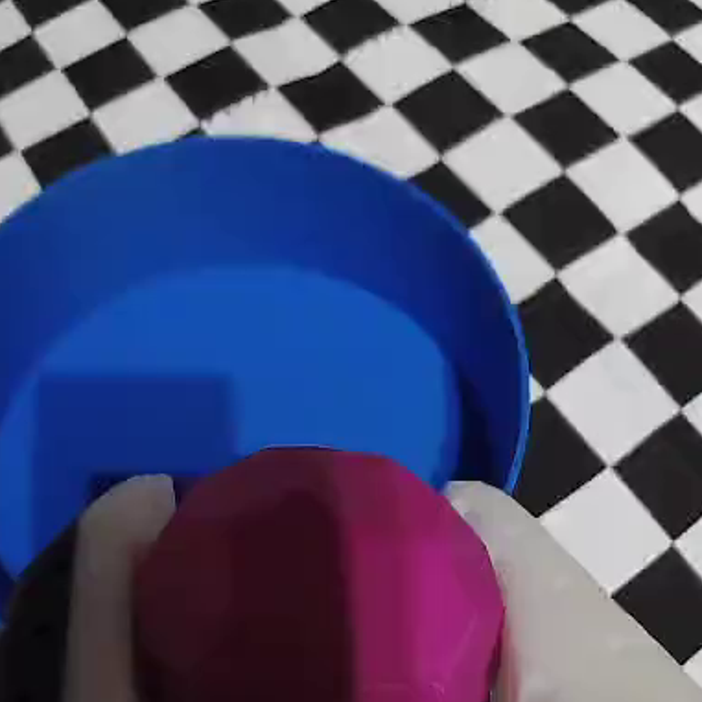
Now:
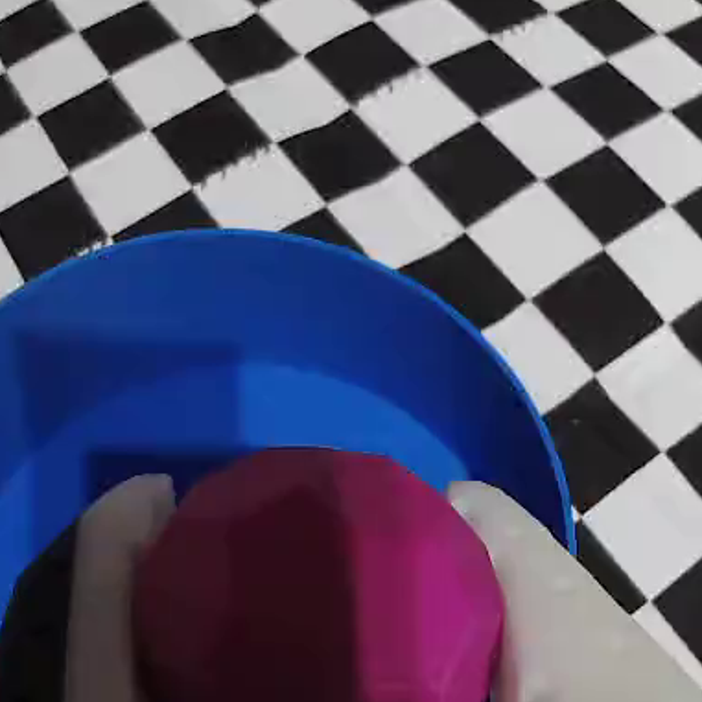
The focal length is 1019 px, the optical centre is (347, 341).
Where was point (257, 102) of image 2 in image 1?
[257, 54]
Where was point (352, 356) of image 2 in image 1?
[340, 252]
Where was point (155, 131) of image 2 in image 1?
[168, 79]
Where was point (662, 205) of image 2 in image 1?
[617, 138]
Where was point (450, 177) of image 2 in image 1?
[428, 115]
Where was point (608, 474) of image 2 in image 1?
[568, 357]
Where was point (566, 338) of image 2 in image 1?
[530, 244]
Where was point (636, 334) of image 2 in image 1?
[592, 242]
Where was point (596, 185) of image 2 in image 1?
[557, 121]
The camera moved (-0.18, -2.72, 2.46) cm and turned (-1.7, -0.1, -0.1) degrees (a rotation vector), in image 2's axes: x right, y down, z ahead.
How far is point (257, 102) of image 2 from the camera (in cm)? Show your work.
Same point in image 1: (257, 54)
Lens distortion: too large to triangulate
Depth ≈ 22.8 cm
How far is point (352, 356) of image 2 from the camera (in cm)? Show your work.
Same point in image 1: (340, 252)
Lens distortion: small
Corrected for the turn = (340, 252) rotated by (1.7, 0.1, 0.1) degrees = (342, 221)
Disparity in y = 221 - 356 = -135 px
Pixels from centre = 221 - 341 = -120 px
Depth = (focal length * move down - pixels from centre * move ahead) / disparity = (1019 * (-2.72) - (-120) * 2.46) / (-135) = (-2771.68 - (-295.2)) / (-135) = -2476.48 / (-135) = 18.3 cm
